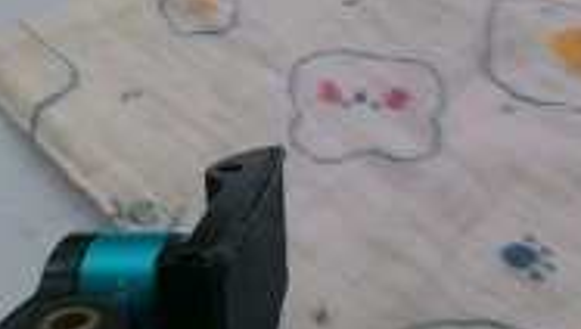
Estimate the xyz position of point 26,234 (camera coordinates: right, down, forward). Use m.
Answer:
(-0.066, 0.018, 0.180)

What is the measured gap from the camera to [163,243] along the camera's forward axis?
0.081 metres

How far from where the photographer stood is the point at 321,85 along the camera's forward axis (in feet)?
0.735

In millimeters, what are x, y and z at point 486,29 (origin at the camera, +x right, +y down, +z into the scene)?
(75, -52, 253)

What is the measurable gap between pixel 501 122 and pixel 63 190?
0.449 feet

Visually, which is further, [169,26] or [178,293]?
[169,26]

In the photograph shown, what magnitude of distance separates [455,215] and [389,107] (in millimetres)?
46

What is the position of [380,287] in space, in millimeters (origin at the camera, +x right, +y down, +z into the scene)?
(24, 33, 178)

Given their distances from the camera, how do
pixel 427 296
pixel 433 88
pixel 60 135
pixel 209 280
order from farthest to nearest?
pixel 433 88 > pixel 60 135 > pixel 427 296 > pixel 209 280

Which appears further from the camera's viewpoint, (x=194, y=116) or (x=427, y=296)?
(x=194, y=116)

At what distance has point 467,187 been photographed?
202mm

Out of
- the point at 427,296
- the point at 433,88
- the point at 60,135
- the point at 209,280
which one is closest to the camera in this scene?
the point at 209,280

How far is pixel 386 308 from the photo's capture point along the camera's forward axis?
17.4cm

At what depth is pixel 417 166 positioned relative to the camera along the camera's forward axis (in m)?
0.206

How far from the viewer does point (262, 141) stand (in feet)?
0.678

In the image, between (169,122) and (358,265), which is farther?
(169,122)

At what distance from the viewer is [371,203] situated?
196 mm

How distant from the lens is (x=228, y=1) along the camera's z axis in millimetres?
246

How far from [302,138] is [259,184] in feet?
0.389

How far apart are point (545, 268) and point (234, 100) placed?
107mm

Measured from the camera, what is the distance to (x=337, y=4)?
0.252m

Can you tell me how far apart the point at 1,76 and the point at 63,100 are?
2.1 cm

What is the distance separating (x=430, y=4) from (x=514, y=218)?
10.1 cm
